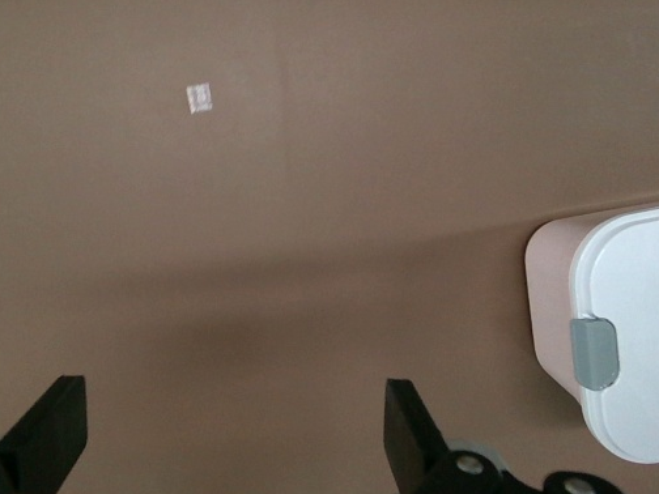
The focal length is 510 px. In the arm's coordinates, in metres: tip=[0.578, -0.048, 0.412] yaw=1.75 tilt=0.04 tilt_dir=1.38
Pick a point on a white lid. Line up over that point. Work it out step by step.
White lid: pixel (626, 275)
Going straight down, the gripper lands at: (248, 218)
Gap right in the picture ~ 0.331 m
Gap up in the picture ~ -0.038 m
Picture right, in the arm's axes = (cos(yaw), sin(yaw)) = (cos(1.75), sin(1.75)) = (-0.178, 0.984)
Picture up, in the arm's axes = (-sin(yaw), cos(yaw)) = (-0.984, -0.178)
Move = gap right * picture right + gap up * picture up = 0.331 * (-0.178, 0.984) + (-0.038) * (-0.984, -0.178) = (-0.022, 0.332) m
Goal = tip + move = (0.578, -0.048) + (-0.022, 0.332) = (0.556, 0.284) m
Distance to move = sqrt((-0.022)**2 + 0.332**2) = 0.333 m
Lined up already (within 0.02 m)? 0.333 >= 0.02, so no
